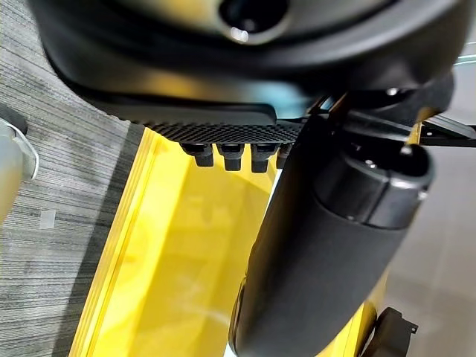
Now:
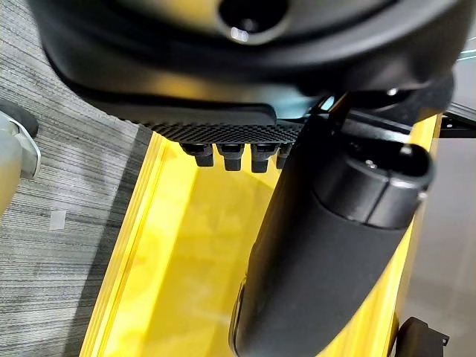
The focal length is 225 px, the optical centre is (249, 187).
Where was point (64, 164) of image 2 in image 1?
[54, 165]
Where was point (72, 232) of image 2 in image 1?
[62, 231]
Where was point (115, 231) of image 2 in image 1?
[105, 230]
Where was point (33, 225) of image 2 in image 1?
[23, 225]
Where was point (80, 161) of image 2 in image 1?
[70, 161]
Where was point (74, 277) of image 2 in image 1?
[64, 274]
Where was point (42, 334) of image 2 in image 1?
[32, 330]
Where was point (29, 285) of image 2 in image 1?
[19, 283]
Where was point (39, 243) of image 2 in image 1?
[29, 242]
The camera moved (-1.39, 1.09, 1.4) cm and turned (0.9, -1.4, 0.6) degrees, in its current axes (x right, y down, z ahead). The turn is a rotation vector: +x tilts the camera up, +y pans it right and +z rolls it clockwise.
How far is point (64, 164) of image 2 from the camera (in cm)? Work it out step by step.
Same point in image 1: (54, 165)
Lens distortion: small
Without the rotation = (54, 165) rotated by (-0.9, 1.4, -0.6) degrees = (63, 171)
Parallax in y = 171 - 164 = 7 px, too small to triangulate
Depth: about 44.7 cm
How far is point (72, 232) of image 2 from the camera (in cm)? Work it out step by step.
Same point in image 1: (62, 231)
Lens distortion: small
Without the rotation = (62, 231) rotated by (-0.9, 1.4, -0.6) degrees = (71, 236)
Parallax in y = 236 - 232 = 4 px, too small to triangulate
Depth: about 47.2 cm
